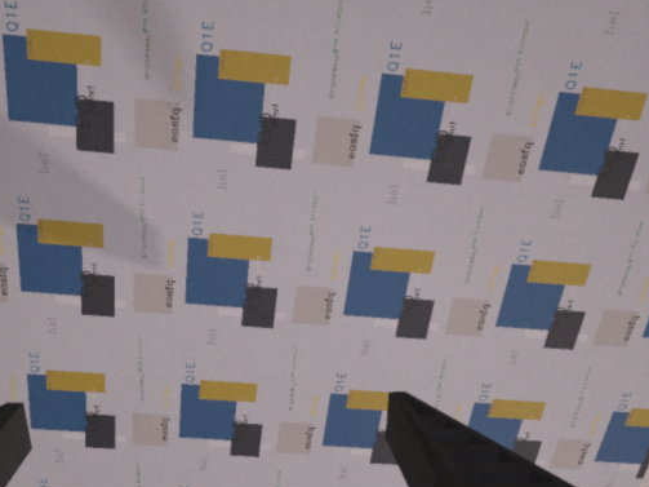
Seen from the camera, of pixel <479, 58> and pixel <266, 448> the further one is pixel <266, 448>.
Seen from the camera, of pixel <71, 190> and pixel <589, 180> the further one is pixel <589, 180>.
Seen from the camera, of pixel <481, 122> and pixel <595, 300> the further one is pixel <595, 300>.
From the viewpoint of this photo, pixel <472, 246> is fourteen centimetres away.
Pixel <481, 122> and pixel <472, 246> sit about four centimetres from each other.
